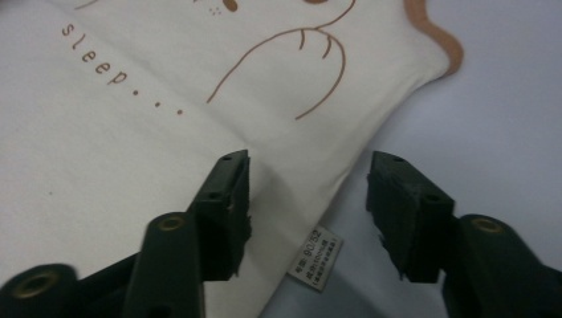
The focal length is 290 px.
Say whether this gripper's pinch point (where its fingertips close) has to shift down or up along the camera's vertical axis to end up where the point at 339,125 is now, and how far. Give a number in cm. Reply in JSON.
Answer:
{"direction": "up", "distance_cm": 2.1}

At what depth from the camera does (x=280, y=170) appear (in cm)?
11.3

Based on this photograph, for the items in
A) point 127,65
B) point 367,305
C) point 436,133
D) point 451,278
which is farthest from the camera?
point 127,65

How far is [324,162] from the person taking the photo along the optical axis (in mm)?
114

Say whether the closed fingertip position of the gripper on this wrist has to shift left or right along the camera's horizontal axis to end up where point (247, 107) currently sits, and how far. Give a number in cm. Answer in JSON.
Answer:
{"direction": "left", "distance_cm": 2.4}

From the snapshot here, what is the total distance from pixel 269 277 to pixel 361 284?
0.030 m

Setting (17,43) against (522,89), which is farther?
(17,43)

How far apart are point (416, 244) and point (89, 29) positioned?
0.640 ft

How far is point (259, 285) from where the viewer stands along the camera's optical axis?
0.095 m

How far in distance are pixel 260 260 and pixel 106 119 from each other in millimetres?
96

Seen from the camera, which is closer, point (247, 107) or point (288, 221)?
point (288, 221)

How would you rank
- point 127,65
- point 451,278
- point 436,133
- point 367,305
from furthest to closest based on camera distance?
point 127,65, point 436,133, point 367,305, point 451,278

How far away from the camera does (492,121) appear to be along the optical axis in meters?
0.118

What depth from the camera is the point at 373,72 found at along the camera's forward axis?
0.438 ft

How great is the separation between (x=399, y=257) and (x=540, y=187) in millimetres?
74

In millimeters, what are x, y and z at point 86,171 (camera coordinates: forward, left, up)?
(120, 81, -5)

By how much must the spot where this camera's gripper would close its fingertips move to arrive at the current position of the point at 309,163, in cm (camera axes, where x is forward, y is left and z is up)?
(0.2, -0.3, 0.5)

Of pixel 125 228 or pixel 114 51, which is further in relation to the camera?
pixel 114 51

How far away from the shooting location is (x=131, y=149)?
0.123m

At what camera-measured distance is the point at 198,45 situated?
15.1 centimetres

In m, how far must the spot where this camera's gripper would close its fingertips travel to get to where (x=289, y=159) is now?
0.009

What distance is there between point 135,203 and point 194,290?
76 millimetres

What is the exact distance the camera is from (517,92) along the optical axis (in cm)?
12.4

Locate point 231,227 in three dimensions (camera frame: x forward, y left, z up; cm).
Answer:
(7.0, 1.2, -1.7)

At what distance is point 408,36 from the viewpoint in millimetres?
143

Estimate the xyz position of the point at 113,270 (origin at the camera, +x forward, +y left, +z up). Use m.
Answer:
(0.061, 0.036, -0.024)

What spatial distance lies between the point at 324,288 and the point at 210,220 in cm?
4.9
